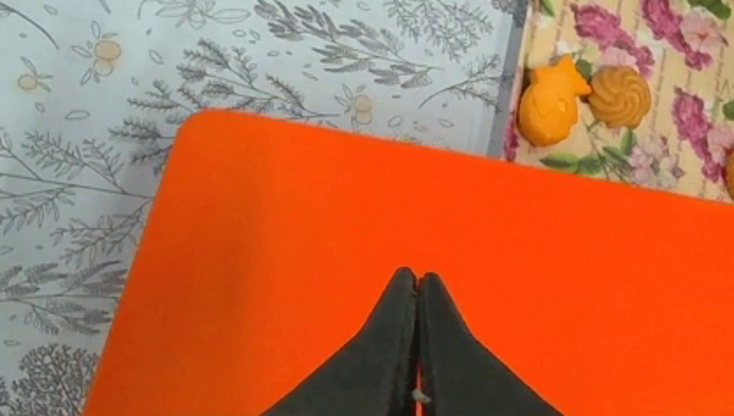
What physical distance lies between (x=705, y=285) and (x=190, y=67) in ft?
0.950

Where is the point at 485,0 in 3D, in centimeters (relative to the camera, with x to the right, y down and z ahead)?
(7.5, -13.0, 46.8)

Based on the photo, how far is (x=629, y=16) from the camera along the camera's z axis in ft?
1.594

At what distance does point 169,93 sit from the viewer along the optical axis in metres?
0.411

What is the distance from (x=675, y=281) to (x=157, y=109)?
0.918ft

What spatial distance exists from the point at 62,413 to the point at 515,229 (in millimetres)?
244

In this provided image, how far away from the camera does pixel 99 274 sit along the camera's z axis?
0.384 m

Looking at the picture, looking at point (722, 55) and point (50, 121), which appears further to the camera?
point (722, 55)

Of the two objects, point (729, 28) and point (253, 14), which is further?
point (729, 28)

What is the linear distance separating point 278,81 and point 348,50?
0.151 ft

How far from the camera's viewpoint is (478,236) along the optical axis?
243 millimetres

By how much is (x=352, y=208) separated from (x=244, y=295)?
0.043m

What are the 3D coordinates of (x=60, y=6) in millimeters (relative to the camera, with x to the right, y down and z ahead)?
(-160, -106, 408)

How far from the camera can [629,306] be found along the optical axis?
0.238m

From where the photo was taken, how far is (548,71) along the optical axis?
448 millimetres

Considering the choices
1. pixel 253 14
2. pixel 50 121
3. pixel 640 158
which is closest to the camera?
pixel 50 121

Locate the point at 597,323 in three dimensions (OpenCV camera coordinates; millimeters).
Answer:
(74, 37, 237)

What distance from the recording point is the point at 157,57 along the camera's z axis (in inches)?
16.29

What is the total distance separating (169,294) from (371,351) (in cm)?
15.0

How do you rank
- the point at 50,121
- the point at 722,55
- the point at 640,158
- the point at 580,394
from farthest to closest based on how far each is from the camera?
1. the point at 722,55
2. the point at 640,158
3. the point at 50,121
4. the point at 580,394

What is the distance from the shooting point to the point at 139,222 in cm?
39.4

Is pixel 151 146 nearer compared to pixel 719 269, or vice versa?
pixel 719 269

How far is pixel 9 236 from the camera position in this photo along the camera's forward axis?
0.379 m
